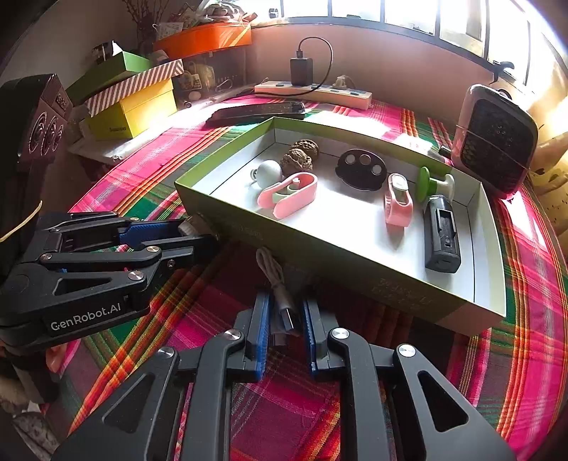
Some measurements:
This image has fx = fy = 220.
Measured in 3D, the distance from the power strip at 317,94 to the black block at 441,237 is 37.7 cm.
The vector from the black disc at 360,168 to the shallow green box at 354,273 has a length of 11.1 cm.
The distance separating the surface at 119,155 and the surface at 223,231 is roughly 33.3 cm.
In this image, the depth of the power strip at 317,94 is roughly 36.5 cm.
